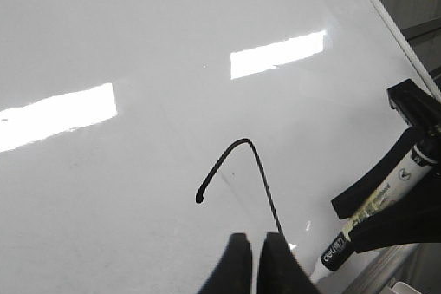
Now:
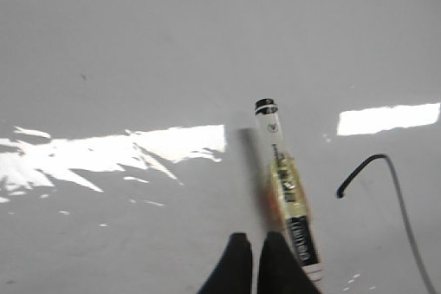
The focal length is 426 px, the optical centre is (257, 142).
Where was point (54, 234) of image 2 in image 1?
out of view
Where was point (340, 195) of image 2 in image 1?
[199, 200]
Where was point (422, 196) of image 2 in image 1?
[289, 174]
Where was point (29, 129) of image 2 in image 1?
out of view
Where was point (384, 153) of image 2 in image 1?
[245, 137]
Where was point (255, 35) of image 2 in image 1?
[68, 23]
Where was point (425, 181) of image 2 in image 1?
[292, 157]
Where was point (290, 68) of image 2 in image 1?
[122, 59]
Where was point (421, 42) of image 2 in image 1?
[275, 2]
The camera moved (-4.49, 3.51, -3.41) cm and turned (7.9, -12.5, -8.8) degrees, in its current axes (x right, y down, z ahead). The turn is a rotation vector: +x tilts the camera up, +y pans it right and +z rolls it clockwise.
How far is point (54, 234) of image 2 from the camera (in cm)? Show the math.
Match in image 1: out of view, so can't triangulate
Depth by eye ≈ 21.0 cm
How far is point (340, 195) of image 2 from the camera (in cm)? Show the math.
Match in image 1: (199, 200)
Lens distortion: small
With the camera's turn undone = (199, 200) rotated by (-7.9, 12.5, 8.8) degrees = (279, 258)
Disparity in y = 258 - 195 = 63 px
Pixels from centre = 258 - 142 = 116 px
Depth = (focal length * move down - pixels from centre * move ahead) / disparity = (426 * 3.51 - 116 * (-3.41)) / 63 = (1495.26 - (-395.56)) / 63 = 1890.82 / 63 = 30.0 cm
